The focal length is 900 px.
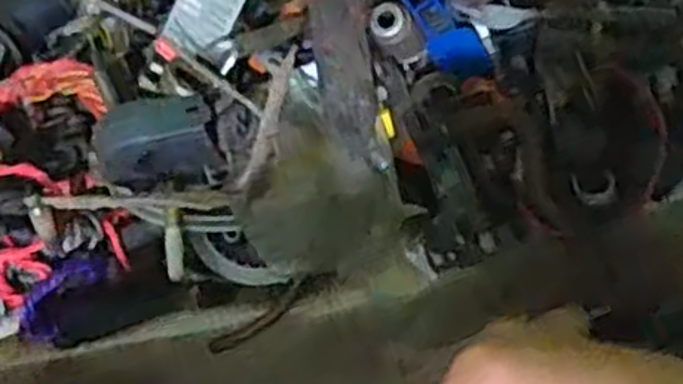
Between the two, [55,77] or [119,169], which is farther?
[55,77]

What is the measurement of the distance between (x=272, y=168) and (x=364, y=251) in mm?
83

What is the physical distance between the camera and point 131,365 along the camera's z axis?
26.14 inches

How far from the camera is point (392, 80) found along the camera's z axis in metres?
0.64

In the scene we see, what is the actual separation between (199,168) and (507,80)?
0.24 metres

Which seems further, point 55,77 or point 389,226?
point 55,77

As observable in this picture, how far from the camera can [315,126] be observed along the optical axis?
0.59m

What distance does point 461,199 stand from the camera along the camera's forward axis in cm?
62.0

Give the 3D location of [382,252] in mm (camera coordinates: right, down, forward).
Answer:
(28, 41, 606)

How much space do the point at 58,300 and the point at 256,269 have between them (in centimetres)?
13.4

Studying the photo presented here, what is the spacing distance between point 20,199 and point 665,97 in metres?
0.45

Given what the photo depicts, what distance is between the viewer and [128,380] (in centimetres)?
67.0

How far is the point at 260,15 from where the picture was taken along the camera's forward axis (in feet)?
2.10

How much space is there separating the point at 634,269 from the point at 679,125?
0.11 metres

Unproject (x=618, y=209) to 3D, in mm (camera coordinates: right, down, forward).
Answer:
(201, 13, 638)

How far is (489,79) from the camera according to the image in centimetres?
67.1

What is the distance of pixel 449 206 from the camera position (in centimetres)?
61.8

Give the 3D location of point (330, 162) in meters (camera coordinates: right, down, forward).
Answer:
(-0.007, -0.020, 0.590)

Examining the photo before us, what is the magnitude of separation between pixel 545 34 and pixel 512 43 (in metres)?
0.03

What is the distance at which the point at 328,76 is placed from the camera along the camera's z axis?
1.944 ft
